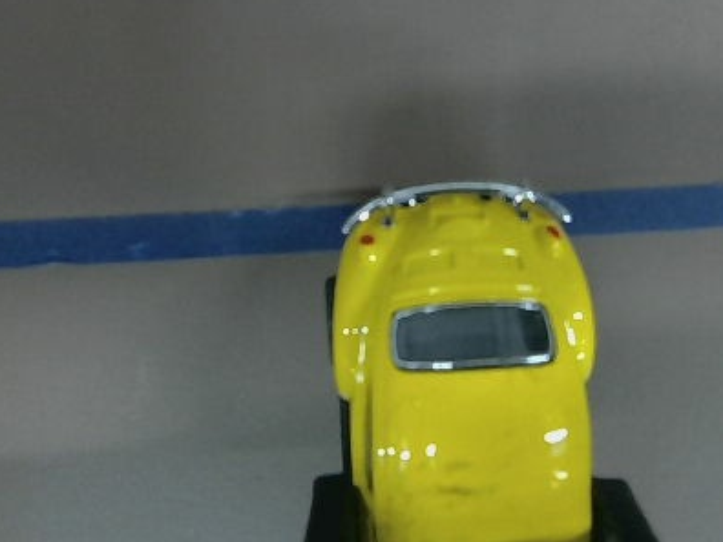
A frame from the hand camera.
**Question:** Estimate the camera's range to pixel (41, 411). Reply in plain English.
**Answer:** The estimated depth of pixel (41, 411) from the camera is 191 millimeters.

**Question:** Checking: how far is pixel (528, 535) from my camera right now? Reply in plain English.
**Answer:** The camera is separated from pixel (528, 535) by 134 millimeters.

**Question:** what depth is pixel (669, 208) at
Reply in plain English.
**Answer:** The distance between the lens and pixel (669, 208) is 179 millimeters.

**Question:** Which object lies further away from the lens, pixel (479, 294) or pixel (338, 469)? Reply in plain English.
**Answer:** Of pixel (479, 294) and pixel (338, 469), the more remote from the camera is pixel (338, 469).

**Question:** Which is nearer to the camera, would you say: pixel (561, 519) or pixel (709, 229)? Reply in plain English.
**Answer:** Between pixel (561, 519) and pixel (709, 229), the one that comes first in depth is pixel (561, 519).

